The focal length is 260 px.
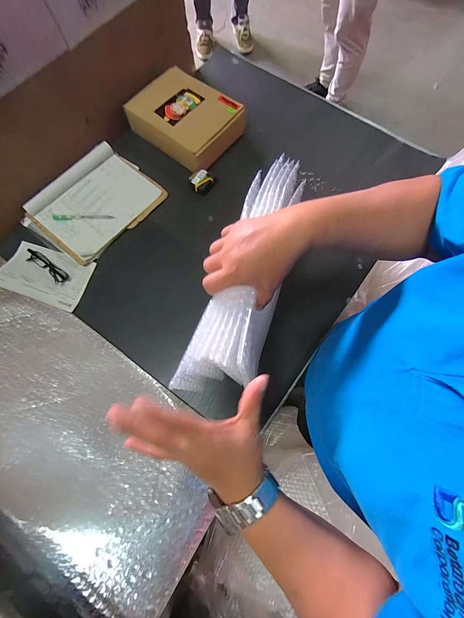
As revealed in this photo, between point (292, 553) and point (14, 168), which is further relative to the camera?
point (14, 168)

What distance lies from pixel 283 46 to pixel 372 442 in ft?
8.35

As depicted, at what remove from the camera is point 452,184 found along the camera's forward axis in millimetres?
251

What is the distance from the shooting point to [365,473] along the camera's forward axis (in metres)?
0.23

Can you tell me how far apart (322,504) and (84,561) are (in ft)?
1.88

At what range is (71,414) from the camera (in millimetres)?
507

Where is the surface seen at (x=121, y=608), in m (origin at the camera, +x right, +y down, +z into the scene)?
(-0.166, 0.449, 0.383)

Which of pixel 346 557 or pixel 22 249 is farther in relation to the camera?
pixel 22 249

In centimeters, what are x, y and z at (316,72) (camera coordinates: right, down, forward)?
(59.7, -166.6, 180.3)

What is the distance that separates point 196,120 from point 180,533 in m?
0.94

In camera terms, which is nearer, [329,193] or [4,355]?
[4,355]

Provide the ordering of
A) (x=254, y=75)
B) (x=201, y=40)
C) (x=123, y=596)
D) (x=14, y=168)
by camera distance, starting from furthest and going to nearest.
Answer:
(x=201, y=40) → (x=254, y=75) → (x=14, y=168) → (x=123, y=596)

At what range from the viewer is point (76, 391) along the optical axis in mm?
528

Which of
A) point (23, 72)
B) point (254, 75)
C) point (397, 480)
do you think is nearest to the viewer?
point (397, 480)

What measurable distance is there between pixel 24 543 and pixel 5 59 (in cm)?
85.1

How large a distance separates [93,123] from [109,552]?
3.225 feet

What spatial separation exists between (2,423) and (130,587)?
1.174 feet

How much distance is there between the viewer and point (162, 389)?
1.862 feet

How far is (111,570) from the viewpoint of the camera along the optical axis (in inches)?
15.73

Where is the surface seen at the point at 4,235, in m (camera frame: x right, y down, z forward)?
(-0.600, -0.195, 0.676)

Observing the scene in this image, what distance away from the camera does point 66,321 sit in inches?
23.75

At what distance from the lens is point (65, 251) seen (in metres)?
0.66

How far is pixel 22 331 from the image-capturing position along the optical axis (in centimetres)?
57.1
